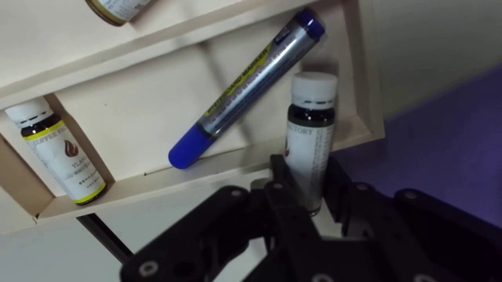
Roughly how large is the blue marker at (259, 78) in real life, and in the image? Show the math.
Physical span ~ 13.0 cm
Edges: (177, 167), (316, 18)
Span in pixels = sqrt((316 - 177)**2 + (167 - 18)**2) = 204 px
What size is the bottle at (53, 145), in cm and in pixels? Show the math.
Physical span ~ 7.7 cm
Edges: (24, 103), (92, 200)
Span in pixels = sqrt((92 - 24)**2 + (200 - 103)**2) = 118 px
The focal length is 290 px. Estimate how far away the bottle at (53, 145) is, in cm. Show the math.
Distance = focal length * physical span / span in pixels = 290 * 7.7 / 118 = 18.9 cm
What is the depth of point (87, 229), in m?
0.256
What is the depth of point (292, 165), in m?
0.151
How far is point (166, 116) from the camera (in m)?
0.200
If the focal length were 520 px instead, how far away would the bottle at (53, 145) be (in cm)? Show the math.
Distance = focal length * physical span / span in pixels = 520 * 7.7 / 118 = 33.9 cm
